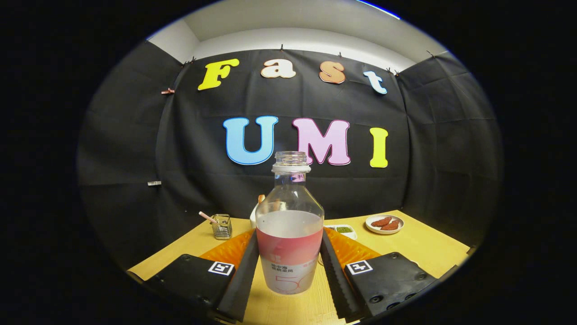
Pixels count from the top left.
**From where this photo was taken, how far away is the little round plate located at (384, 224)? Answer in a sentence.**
I'd estimate 56.2 cm.

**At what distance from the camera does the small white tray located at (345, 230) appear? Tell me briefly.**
Estimated at 55.4 cm.

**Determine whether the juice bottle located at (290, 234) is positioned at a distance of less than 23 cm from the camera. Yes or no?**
Yes.

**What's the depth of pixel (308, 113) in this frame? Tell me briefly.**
78.8 cm, roughly.

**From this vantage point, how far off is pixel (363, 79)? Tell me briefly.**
85.4 cm, roughly.

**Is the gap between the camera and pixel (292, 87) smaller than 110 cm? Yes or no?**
Yes.

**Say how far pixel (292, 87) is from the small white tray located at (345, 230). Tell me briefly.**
Straight line: 91.9 cm.

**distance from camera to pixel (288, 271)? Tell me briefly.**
10.2 cm.

